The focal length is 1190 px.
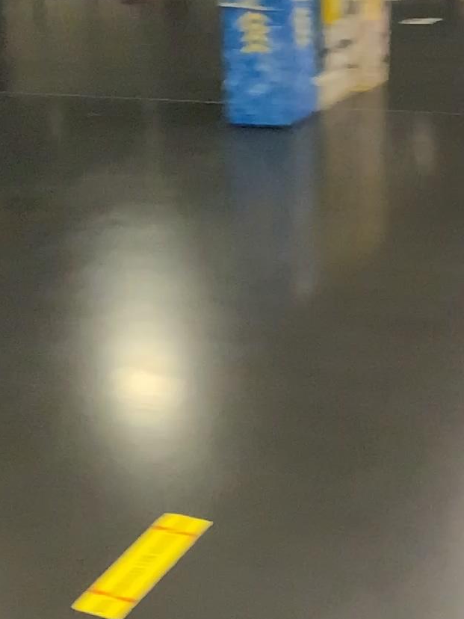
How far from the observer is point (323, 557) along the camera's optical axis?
8.24 feet

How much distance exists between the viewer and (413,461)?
2.87 m

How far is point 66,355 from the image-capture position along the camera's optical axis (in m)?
3.56

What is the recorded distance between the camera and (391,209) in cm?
473

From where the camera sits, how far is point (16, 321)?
12.6 feet

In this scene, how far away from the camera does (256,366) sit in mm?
3426

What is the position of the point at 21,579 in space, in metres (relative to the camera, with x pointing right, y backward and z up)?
(-0.44, -2.47, -0.57)

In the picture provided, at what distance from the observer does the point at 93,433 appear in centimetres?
308

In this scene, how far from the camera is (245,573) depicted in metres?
2.46

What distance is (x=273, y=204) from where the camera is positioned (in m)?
4.86

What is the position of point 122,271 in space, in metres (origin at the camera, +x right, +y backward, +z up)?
(-0.39, -4.22, 0.13)
